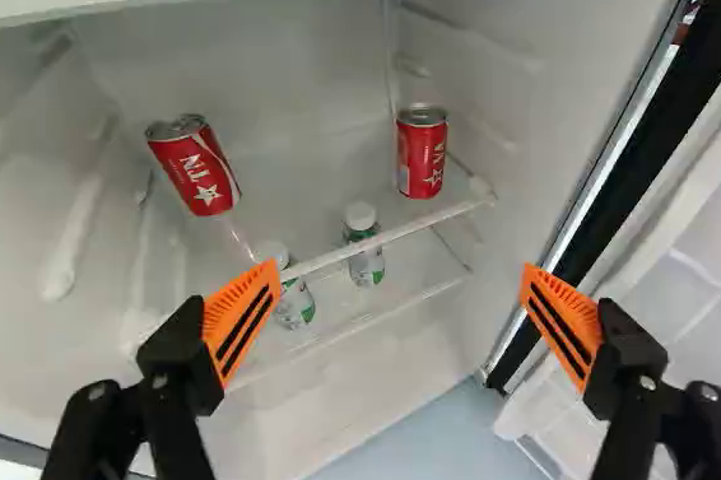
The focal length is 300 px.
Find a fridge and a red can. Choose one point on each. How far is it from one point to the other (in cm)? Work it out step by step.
Fridge: at (288, 14), depth ≈ 40.5 cm
Red can: at (184, 144), depth ≈ 29.4 cm
Offset in the image plane ≈ 20.5 cm
Depth offset = 40.5 − 29.4 = 11.1 cm
Total distance = √(offset in the image plane² + depth offset²) = √(20.5² + 11.1²) = 23.3 cm
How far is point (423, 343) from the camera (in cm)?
62.4
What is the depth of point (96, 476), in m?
0.078
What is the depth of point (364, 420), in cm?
52.7
